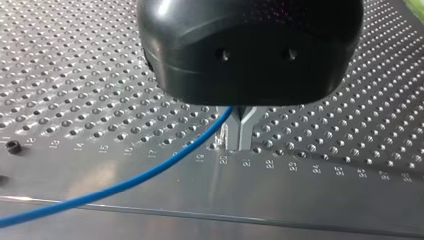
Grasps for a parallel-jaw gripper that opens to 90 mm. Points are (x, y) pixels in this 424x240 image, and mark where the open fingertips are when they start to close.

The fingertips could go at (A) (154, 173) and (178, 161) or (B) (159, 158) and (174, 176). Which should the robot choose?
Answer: B

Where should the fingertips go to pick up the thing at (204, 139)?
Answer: [[138, 163], [228, 138]]

